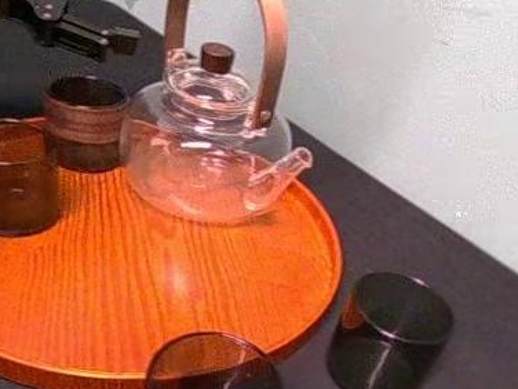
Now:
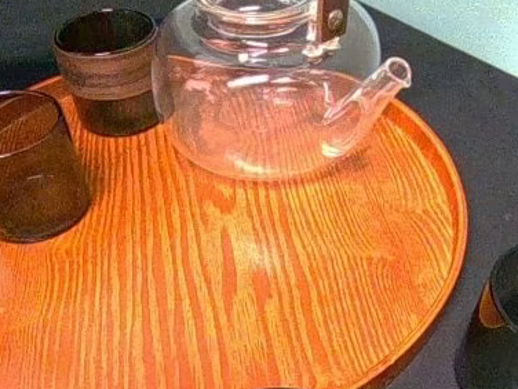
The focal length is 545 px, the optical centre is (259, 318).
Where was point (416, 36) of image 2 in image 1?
[314, 142]
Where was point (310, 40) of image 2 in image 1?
[246, 127]
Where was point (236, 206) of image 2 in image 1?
[175, 235]
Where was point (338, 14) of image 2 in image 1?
[267, 113]
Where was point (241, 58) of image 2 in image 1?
[195, 129]
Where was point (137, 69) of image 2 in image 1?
[109, 124]
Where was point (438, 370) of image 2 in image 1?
[314, 356]
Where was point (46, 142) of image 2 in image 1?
[42, 161]
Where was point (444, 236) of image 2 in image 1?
[324, 276]
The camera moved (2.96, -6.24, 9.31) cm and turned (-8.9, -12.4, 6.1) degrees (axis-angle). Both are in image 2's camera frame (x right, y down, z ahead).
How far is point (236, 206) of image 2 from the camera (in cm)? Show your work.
Same point in image 1: (175, 235)
Lens distortion: small
Corrected for the turn = (175, 235) rotated by (8.9, 12.4, -6.1) degrees = (280, 150)
Parallax in y = 150 - 206 = -56 px
Pixels from centre = 150 - 318 = -168 px
Depth = (focal length · move down - pixels from centre · move ahead) / parallax = (545 · (-6.24) - (-168) · 9.31) / (-56) = (-3400.8 - (-1564.08)) / (-56) = -1836.72 / (-56) = 32.8 cm
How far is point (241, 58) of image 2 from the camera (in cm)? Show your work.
Same point in image 1: (195, 129)
Lens distortion: small
Corrected for the turn = (195, 129) rotated by (8.9, 12.4, -6.1) degrees = (287, 32)
Parallax in x = 287 - 241 = 46 px
Pixels from centre = 287 - 259 = 28 px
Depth = (focal length · move right - pixels from centre · move ahead) / parallax = (545 · 2.96 - 28 · 9.31) / 46 = (1613.2 - 260.68) / 46 = 1352.52 / 46 = 29.4 cm
